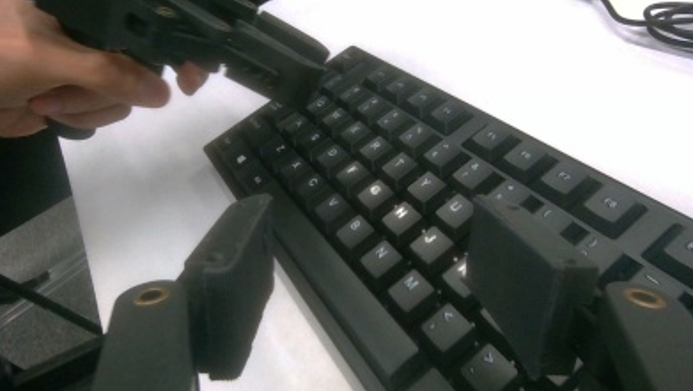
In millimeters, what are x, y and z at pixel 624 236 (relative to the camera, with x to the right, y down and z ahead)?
(101, 15, 142)

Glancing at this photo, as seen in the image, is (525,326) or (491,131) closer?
(525,326)

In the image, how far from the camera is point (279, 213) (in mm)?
195

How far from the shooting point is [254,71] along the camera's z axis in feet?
0.564

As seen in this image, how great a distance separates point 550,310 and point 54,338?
1.291 m

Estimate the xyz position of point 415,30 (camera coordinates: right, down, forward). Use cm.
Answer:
(5.4, -12.9, 30.1)

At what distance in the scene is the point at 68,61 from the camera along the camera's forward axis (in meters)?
0.173

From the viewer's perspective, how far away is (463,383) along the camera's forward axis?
127 mm

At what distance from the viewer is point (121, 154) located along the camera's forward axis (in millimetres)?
296

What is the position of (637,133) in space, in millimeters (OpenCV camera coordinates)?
(143, -31, 192)

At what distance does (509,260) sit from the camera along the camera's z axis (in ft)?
0.271

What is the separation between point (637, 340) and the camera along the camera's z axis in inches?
2.22

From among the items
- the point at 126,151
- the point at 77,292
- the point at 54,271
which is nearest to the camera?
the point at 126,151

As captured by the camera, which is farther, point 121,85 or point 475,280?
point 121,85

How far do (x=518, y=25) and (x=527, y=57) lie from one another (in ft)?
0.128

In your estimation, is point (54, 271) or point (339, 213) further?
point (54, 271)

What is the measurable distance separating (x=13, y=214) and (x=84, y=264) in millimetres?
272

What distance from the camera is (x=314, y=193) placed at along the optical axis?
19.3 cm

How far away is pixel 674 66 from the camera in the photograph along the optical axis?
0.698 feet

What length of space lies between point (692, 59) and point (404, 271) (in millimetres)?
201

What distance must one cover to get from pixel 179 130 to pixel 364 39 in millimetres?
164

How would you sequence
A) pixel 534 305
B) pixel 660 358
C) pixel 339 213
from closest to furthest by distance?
pixel 660 358
pixel 534 305
pixel 339 213

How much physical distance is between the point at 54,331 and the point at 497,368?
4.143 feet
